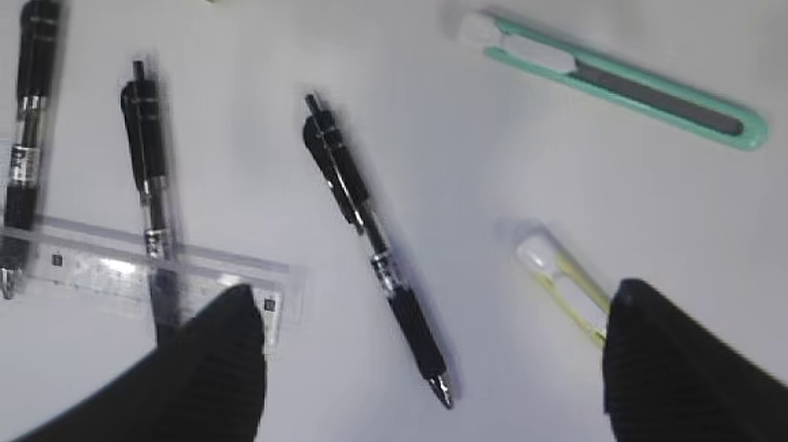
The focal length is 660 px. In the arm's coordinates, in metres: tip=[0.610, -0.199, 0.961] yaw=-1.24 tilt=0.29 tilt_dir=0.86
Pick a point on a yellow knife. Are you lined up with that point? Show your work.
Yellow knife: at (564, 274)
Where the gripper would land: (481, 153)
Gap right in the picture ≈ 0.036 m
Gap up in the picture ≈ -0.047 m
Picture right, in the arm's axes = (cos(yaw), sin(yaw)) = (cos(-1.24), sin(-1.24)) = (0.325, -0.946)
Picture up, in the arm's axes = (-sin(yaw), cos(yaw)) = (0.946, 0.325)
Move = gap right × picture right + gap up × picture up = 0.036 × (0.325, -0.946) + (-0.047) × (0.946, 0.325) = (-0.033, -0.049) m
Goal = tip + move = (0.610, -0.199) + (-0.033, -0.049) = (0.577, -0.248) m
Length of the move = √((-0.033)² + (-0.049)²) = 0.059 m
Lined up (within 0.02 m)? 0.059 ≥ 0.02, so no
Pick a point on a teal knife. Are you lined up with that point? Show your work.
Teal knife: at (624, 84)
Where the gripper would land: (481, 153)
Gap right in the picture ≈ 0.057 m
Gap up in the picture ≈ 0.030 m
Picture right, in the arm's axes = (cos(yaw), sin(yaw)) = (cos(-1.24), sin(-1.24)) = (0.325, -0.946)
Picture up, in the arm's axes = (-sin(yaw), cos(yaw)) = (0.946, 0.325)
Move = gap right × picture right + gap up × picture up = 0.057 × (0.325, -0.946) + 0.030 × (0.946, 0.325) = (0.047, -0.044) m
Goal = tip + move = (0.610, -0.199) + (0.047, -0.044) = (0.657, -0.243) m
Length of the move = √(0.047² + (-0.044)²) = 0.064 m
Lined up (within 0.02 m)? 0.064 ≥ 0.02, so no
